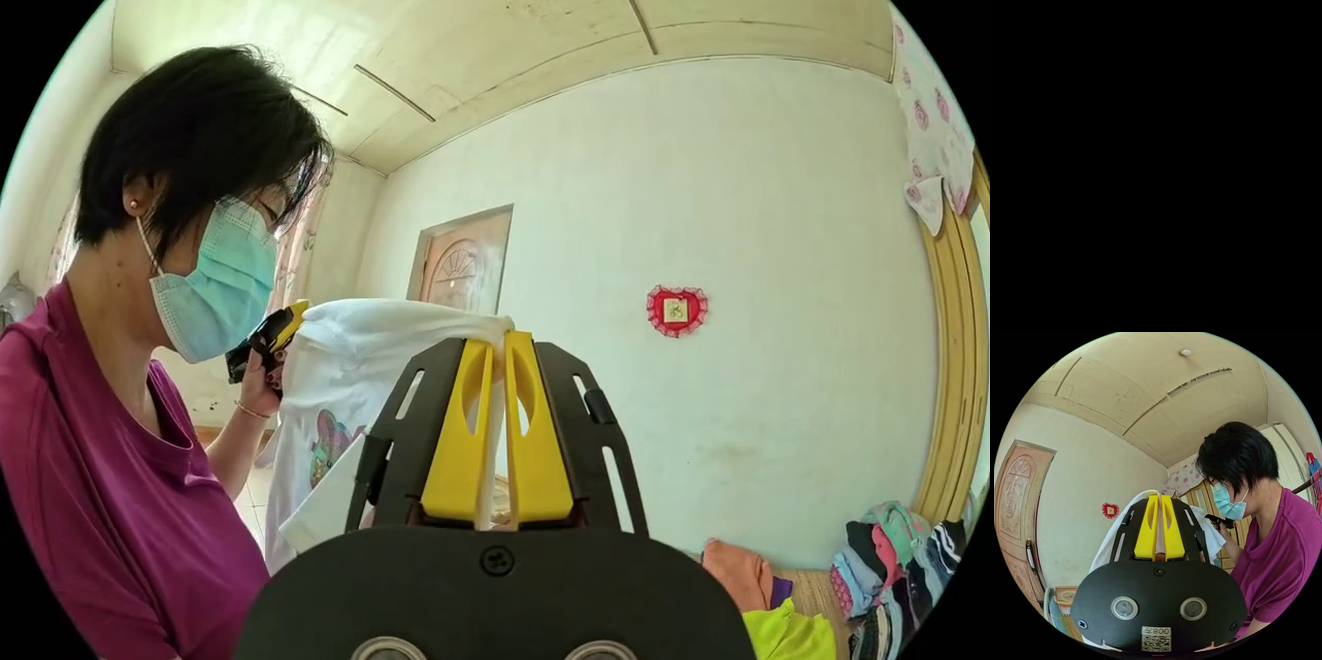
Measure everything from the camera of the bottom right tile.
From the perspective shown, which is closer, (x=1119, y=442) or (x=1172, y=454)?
(x=1119, y=442)

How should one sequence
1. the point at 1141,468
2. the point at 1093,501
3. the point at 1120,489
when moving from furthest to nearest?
the point at 1141,468 > the point at 1120,489 > the point at 1093,501

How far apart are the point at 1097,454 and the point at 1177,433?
180.2 cm

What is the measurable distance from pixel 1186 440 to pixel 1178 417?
28.78 inches

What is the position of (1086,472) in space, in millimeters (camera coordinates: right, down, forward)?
(-1131, -421, 1225)

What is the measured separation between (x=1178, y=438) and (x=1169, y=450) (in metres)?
0.48

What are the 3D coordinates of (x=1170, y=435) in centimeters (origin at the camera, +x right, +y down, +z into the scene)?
(28.0, -152.5, 198.6)

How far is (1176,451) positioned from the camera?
255.4 centimetres

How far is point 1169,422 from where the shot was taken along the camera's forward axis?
166.3 cm

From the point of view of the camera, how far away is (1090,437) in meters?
1.32

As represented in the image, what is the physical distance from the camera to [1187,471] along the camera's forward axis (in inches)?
98.84

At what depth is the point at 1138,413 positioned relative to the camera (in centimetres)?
140.5

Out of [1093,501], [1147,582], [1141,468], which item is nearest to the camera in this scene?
[1147,582]

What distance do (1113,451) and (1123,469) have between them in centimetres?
44.4

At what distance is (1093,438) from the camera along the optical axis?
4.453 feet

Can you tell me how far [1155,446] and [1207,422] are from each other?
4.765ft

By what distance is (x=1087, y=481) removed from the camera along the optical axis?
121.0cm

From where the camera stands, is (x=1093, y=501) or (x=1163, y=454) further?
(x=1163, y=454)

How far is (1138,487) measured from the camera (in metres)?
2.04

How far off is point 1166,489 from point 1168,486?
0.547 feet

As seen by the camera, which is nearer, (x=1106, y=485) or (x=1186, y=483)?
(x=1106, y=485)

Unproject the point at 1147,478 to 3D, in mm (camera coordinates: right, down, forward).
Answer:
(-294, -513, 2342)

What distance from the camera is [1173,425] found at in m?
1.73
